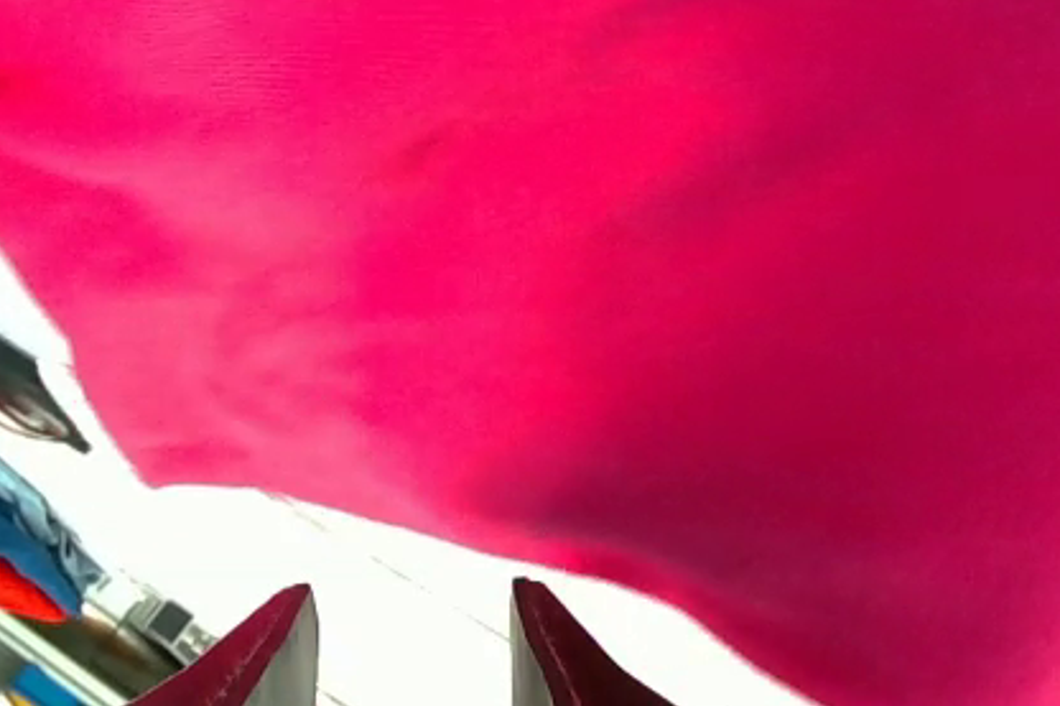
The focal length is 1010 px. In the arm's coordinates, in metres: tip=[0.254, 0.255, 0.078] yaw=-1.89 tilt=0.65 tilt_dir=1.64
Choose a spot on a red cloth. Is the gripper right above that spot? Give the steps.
Red cloth: pixel (740, 233)
Where the gripper would land: (473, 518)
Offset right in the picture ≈ 0.020 m
Offset up in the picture ≈ 0.067 m
Picture right, in the arm's axes = (cos(yaw), sin(yaw)) = (cos(-1.89), sin(-1.89)) = (-0.314, -0.949)
Picture up, in the arm's axes = (-sin(yaw), cos(yaw)) = (0.949, -0.314)
Move = offset right × picture right + offset up × picture up = 0.020 × (-0.314, -0.949) + 0.067 × (0.949, -0.314) = (0.057, -0.040) m
New position = tip + move = (0.254, 0.255) + (0.057, -0.040) = (0.311, 0.215) m
Length of the move = √(0.057² + (-0.040)²) = 0.070 m
Lined up (within 0.02 m)? 0.070 ≥ 0.02, so no
